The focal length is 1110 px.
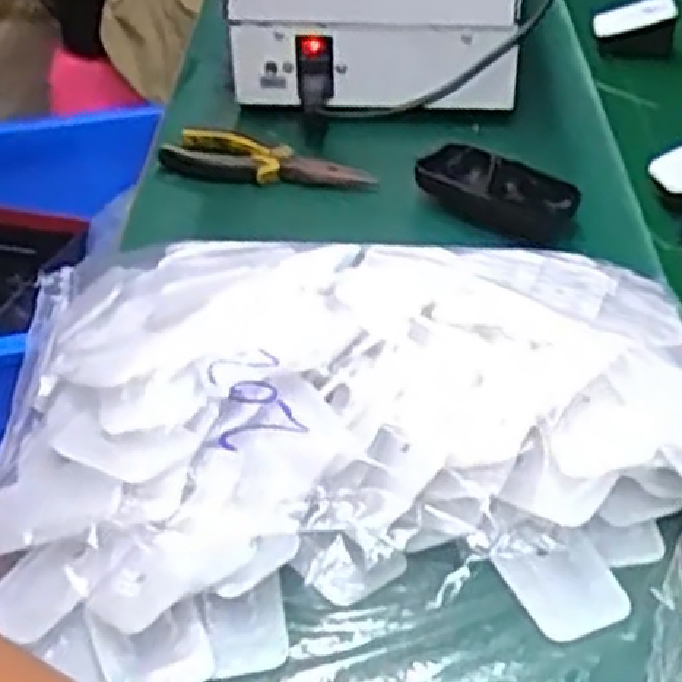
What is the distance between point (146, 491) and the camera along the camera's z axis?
0.48 meters

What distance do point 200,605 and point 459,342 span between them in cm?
16.7

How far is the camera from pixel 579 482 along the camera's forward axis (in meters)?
0.48

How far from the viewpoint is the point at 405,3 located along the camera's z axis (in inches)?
31.89

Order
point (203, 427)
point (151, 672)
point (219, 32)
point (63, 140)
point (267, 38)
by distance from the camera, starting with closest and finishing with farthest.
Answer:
point (151, 672)
point (203, 427)
point (267, 38)
point (219, 32)
point (63, 140)

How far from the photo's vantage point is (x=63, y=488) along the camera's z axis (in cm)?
50.5

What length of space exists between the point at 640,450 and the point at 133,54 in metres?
1.25

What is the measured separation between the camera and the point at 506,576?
493 mm

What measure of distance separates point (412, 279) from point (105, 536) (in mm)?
197

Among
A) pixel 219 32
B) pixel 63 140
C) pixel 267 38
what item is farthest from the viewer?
pixel 63 140

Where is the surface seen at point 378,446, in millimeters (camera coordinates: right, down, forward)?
(16, 45, 478)

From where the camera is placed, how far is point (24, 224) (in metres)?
1.09

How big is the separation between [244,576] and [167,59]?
121.5cm

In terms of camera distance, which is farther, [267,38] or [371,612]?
[267,38]

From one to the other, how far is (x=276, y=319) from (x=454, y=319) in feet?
0.29

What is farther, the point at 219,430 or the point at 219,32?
the point at 219,32

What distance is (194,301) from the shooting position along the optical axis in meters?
0.56

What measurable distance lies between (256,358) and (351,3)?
0.39 m

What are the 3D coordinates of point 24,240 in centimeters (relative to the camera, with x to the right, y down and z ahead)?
(-30.8, -9.8, 110.1)

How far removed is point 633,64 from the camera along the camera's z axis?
38.53 inches

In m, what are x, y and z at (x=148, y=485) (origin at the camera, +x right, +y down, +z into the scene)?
(-0.084, 0.063, 0.486)

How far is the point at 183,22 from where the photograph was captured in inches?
60.65
